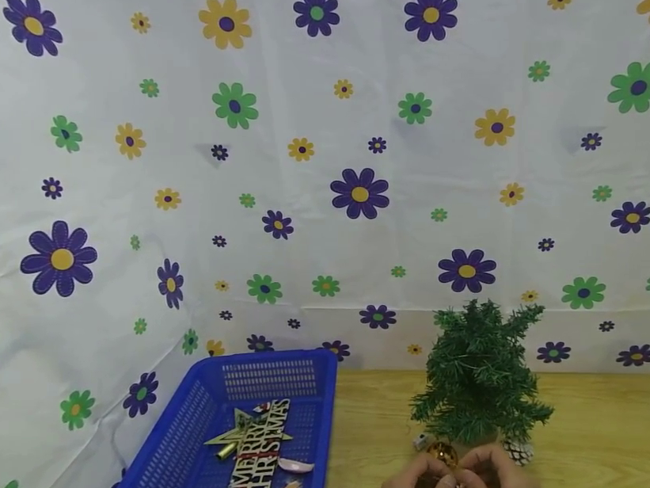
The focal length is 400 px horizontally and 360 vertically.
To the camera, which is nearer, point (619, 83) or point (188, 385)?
point (619, 83)

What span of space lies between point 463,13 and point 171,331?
696 mm

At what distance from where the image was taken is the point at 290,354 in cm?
78.0

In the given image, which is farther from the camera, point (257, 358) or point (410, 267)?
point (257, 358)

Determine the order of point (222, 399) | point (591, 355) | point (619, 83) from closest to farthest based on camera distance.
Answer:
point (619, 83) → point (591, 355) → point (222, 399)

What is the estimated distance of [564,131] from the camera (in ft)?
1.79

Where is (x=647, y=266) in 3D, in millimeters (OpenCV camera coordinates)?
(538, 42, 599)

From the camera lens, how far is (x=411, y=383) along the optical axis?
78.6 centimetres

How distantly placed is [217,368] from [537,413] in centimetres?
56.6

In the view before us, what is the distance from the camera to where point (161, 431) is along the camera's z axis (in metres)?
0.66

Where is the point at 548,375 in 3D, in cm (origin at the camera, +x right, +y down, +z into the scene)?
(44.2, 29.1, 73.7)

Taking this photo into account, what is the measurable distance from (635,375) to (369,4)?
0.84 m

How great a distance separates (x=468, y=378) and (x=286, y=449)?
0.35 meters

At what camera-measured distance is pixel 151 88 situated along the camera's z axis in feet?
2.23

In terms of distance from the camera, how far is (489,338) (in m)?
0.51

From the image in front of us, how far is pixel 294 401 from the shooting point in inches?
30.97

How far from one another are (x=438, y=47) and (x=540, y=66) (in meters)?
0.14

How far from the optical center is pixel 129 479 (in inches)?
23.06

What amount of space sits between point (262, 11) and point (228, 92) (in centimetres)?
12.9

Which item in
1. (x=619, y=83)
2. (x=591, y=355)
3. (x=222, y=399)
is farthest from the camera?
(x=222, y=399)

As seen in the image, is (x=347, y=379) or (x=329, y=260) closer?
(x=329, y=260)

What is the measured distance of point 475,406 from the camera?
21.17 inches

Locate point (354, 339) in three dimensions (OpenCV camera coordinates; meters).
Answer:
(0.061, 0.217, 0.823)
